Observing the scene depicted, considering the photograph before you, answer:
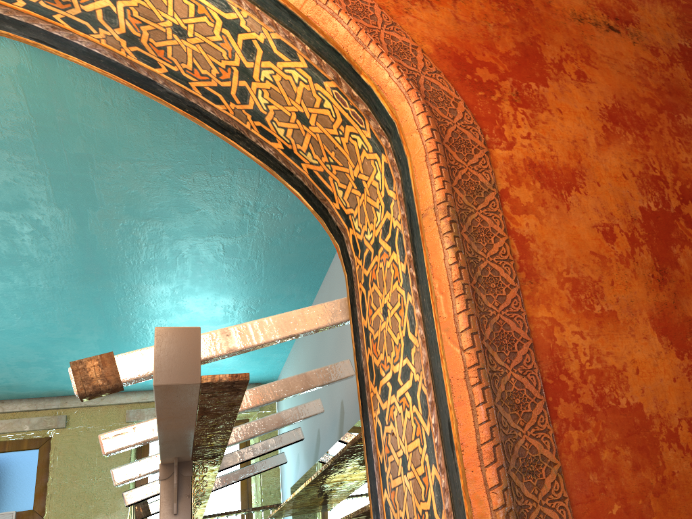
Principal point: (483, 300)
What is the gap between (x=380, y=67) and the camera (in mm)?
2375

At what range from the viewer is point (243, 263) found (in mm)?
5701

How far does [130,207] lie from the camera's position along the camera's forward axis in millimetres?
4562

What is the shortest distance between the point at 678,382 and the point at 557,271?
0.70 m

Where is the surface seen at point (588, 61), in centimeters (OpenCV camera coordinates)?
(54, -131, 315)

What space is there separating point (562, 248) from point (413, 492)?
1.17 metres

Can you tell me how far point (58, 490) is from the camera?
7611 millimetres

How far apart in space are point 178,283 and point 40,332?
1768 mm

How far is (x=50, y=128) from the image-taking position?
3688 mm

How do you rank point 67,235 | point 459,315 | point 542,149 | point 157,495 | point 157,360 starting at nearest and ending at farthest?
point 459,315
point 157,360
point 542,149
point 67,235
point 157,495

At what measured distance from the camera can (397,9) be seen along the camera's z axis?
2652mm

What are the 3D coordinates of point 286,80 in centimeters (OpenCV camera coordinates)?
(-97, -105, 275)

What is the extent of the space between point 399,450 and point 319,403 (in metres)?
3.22

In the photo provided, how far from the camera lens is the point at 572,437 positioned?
6.84ft

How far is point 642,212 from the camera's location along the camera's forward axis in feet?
9.20

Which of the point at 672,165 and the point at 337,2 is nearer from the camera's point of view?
the point at 337,2

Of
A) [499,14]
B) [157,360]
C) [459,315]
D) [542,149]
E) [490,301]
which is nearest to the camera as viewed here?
[459,315]

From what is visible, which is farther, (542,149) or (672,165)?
(672,165)

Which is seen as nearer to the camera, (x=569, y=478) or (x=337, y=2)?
(x=569, y=478)

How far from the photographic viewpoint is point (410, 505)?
231 cm

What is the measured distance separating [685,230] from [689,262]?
19 cm

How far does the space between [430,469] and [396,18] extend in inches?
78.2

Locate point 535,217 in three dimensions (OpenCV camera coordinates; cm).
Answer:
(21, -36, 248)
